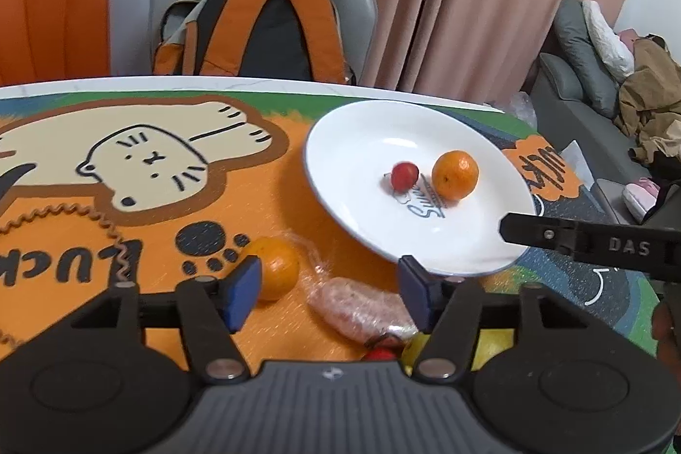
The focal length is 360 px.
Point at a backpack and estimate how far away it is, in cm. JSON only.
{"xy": [244, 26], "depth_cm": 60.5}
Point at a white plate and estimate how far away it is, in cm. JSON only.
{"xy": [355, 145], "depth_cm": 33.3}
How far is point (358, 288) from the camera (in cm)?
22.6
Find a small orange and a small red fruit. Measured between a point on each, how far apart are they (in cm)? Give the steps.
Small orange: pixel (455, 171), depth ≈ 30.0 cm
Small red fruit: pixel (403, 178), depth ≈ 30.8 cm
Difference across the image ≈ 4.5 cm
Depth difference = 30.8 − 30.0 = 0.8 cm
Total distance = √(difference across the image² + depth difference²) = √(4.5² + 0.8²) = 4.6 cm
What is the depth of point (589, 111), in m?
1.58
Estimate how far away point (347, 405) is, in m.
0.05
